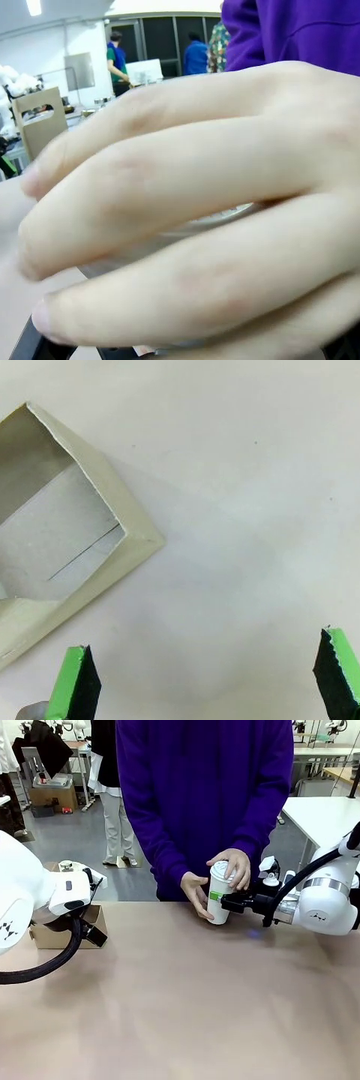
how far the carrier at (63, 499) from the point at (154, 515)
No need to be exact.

~7 centimetres

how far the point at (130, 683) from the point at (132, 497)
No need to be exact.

~12 centimetres

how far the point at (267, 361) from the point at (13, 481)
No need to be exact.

~19 centimetres

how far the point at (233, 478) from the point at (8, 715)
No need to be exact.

~24 centimetres

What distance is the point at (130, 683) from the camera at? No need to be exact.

~24 centimetres

